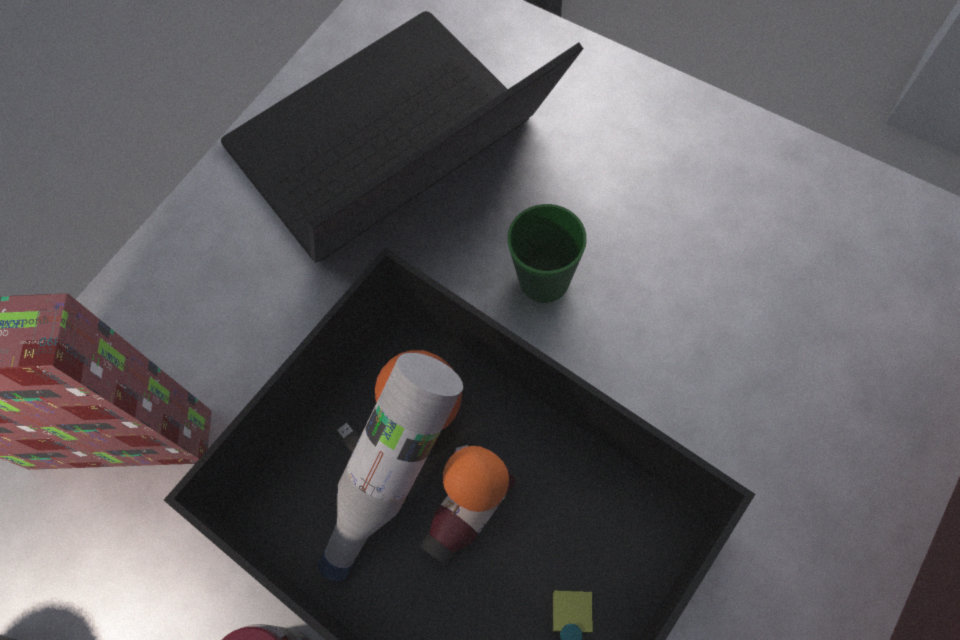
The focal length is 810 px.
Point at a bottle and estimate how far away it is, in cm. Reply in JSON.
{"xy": [389, 455], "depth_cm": 67.6}
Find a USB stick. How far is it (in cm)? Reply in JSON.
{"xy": [349, 437], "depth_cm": 81.5}
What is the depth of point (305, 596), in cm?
74.1
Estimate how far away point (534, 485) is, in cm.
79.7
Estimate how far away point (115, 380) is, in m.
0.643
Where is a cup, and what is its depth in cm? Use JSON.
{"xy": [546, 250], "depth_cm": 88.0}
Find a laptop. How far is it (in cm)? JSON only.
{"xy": [380, 130], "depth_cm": 96.3}
